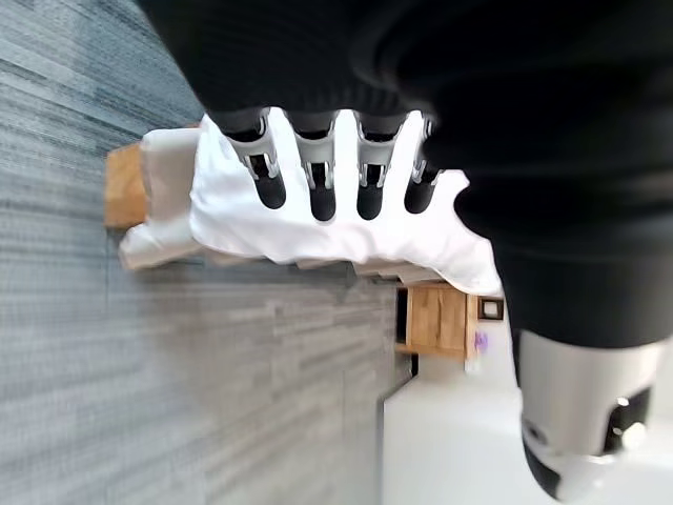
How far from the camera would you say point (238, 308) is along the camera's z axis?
0.833m

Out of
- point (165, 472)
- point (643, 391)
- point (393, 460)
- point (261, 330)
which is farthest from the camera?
point (393, 460)

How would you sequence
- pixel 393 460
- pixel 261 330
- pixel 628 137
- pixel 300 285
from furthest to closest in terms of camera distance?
pixel 393 460 > pixel 300 285 > pixel 261 330 > pixel 628 137

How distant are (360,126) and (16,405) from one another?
0.653 m

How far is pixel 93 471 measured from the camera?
0.569m

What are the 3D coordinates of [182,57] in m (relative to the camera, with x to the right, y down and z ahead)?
(-0.043, -0.057, 0.088)

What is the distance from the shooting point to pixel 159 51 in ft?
2.100

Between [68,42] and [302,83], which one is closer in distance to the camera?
[302,83]

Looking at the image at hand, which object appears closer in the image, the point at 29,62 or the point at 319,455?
the point at 29,62

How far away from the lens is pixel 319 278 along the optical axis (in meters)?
1.122

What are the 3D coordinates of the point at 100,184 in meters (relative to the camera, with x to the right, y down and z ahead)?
(-0.419, -0.149, 0.568)

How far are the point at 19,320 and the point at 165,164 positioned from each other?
34.3 centimetres

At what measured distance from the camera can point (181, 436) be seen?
2.331 ft

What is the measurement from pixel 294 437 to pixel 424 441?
2.229 ft

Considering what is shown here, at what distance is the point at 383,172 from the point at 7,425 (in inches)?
25.76

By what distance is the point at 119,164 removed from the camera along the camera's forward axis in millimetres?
551

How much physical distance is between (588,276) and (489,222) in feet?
0.074

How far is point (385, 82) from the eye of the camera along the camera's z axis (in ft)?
0.269

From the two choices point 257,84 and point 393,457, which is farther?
point 393,457

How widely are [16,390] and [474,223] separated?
2.236ft

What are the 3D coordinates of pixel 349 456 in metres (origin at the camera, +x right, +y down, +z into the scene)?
(0.024, 0.740, 1.322)

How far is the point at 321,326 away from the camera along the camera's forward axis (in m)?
1.142

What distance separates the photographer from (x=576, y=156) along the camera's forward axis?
57 mm
